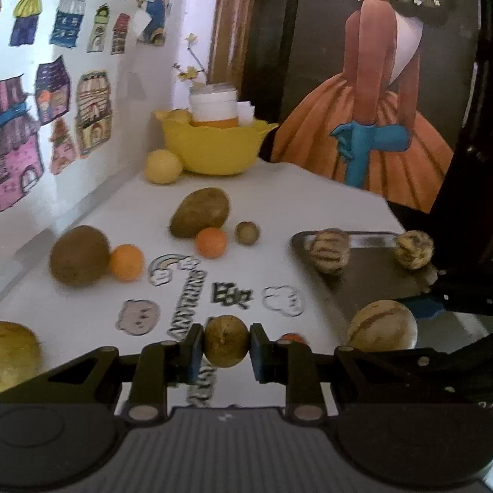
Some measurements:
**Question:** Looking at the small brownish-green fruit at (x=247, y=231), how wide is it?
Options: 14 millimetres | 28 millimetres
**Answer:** 28 millimetres

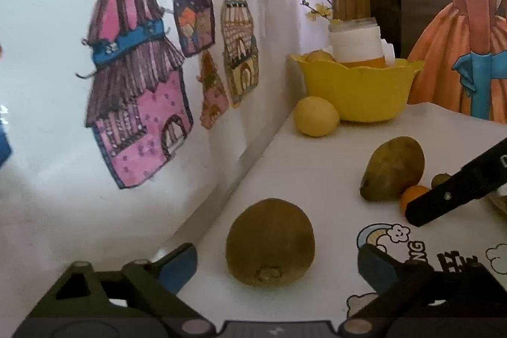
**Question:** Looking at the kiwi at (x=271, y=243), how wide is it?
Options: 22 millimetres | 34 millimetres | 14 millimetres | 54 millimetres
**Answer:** 54 millimetres

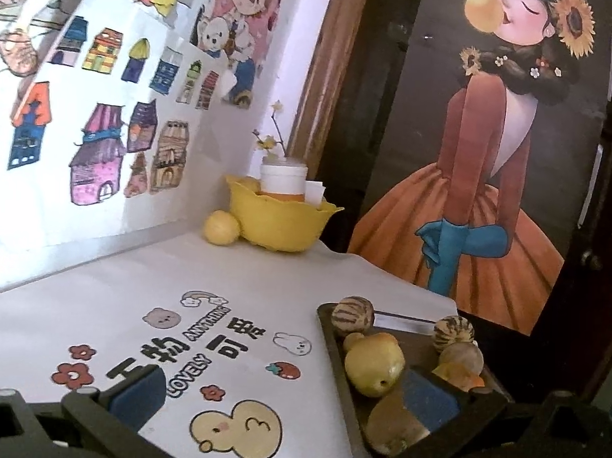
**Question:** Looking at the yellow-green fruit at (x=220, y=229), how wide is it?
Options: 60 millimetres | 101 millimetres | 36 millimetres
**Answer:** 60 millimetres

